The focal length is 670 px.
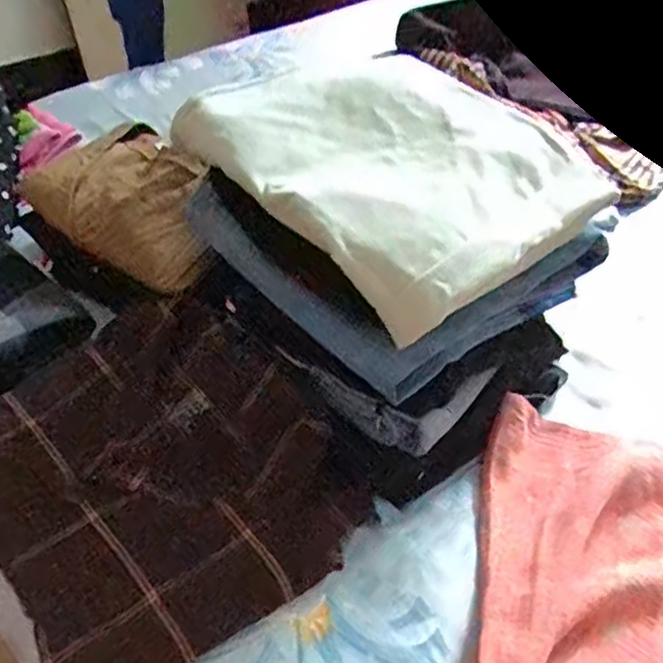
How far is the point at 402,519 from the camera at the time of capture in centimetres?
54.2

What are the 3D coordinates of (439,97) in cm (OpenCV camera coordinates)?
(8.5, -18.6, 53.2)

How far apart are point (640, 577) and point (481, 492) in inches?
5.12

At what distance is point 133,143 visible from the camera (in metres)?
0.74

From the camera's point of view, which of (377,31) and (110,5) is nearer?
(377,31)

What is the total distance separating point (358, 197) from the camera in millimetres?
449

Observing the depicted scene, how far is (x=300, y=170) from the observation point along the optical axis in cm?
47.6

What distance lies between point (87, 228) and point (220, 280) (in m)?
0.16

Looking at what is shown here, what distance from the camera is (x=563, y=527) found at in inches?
20.11

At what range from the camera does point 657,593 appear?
0.49 metres

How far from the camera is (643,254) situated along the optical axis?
79.4cm

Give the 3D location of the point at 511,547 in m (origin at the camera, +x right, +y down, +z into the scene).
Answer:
(0.137, 0.165, 0.511)

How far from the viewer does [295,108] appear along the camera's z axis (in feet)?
1.69

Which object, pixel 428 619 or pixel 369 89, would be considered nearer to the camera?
pixel 428 619

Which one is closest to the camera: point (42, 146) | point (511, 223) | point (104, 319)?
point (511, 223)

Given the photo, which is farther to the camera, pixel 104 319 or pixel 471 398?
pixel 104 319

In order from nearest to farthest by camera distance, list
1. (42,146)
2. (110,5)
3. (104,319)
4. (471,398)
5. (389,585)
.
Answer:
1. (389,585)
2. (471,398)
3. (104,319)
4. (42,146)
5. (110,5)

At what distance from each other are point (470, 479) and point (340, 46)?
0.89m

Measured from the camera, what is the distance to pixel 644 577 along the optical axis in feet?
1.65

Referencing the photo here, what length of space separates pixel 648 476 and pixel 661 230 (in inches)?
15.15

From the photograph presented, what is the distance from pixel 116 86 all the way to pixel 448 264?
2.635 feet

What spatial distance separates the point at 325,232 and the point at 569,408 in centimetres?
33.4

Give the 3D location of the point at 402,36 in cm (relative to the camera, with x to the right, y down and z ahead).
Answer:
(11.9, -49.7, 113.1)
